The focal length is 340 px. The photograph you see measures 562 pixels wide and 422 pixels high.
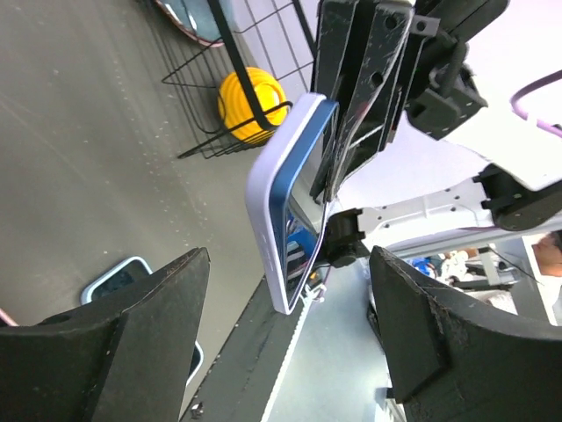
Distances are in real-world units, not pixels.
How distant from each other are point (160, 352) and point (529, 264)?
108.1cm

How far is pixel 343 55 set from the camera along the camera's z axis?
0.215 m

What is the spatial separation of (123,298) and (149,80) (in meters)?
0.459

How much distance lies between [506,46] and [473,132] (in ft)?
1.236

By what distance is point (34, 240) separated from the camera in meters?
0.300

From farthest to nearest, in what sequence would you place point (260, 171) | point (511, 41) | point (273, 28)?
point (273, 28) → point (511, 41) → point (260, 171)

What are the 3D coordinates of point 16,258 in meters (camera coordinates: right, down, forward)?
(-0.226, 0.039, 0.285)

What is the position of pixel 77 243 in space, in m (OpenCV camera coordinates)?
(-0.202, 0.031, 0.331)

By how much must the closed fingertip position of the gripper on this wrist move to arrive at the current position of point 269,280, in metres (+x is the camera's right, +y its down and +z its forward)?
(-0.010, 0.020, 0.049)

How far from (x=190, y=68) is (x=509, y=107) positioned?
0.456 meters

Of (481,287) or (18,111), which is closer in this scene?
(18,111)

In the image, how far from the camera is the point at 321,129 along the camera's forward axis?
0.517ft

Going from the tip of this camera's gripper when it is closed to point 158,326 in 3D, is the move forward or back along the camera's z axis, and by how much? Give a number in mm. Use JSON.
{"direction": "back", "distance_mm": 55}

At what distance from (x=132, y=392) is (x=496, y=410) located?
0.076 metres

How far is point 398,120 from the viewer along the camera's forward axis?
256mm

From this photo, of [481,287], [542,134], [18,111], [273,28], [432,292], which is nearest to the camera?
[432,292]

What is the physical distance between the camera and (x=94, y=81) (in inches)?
15.61

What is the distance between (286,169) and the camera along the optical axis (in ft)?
0.461

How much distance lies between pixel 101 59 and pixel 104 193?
17.4 cm

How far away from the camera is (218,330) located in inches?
17.89

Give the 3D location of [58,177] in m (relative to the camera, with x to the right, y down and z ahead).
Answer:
(-0.222, -0.034, 0.332)

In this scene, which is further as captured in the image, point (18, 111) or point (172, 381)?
point (18, 111)

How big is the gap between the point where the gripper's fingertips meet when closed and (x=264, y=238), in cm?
1.7

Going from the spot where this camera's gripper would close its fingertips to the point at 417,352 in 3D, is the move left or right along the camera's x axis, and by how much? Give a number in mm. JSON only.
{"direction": "right", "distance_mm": 35}

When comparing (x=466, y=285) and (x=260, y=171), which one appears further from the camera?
(x=466, y=285)

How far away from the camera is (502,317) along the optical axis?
0.243ft

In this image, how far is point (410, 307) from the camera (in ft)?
0.320
